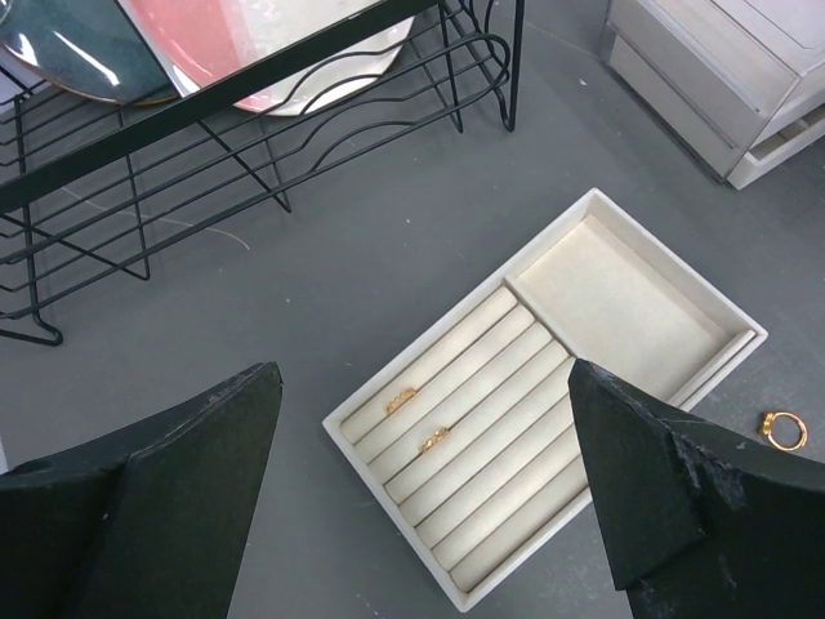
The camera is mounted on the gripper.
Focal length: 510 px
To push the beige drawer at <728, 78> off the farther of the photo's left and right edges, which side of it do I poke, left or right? Right
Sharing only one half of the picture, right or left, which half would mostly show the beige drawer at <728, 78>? Right
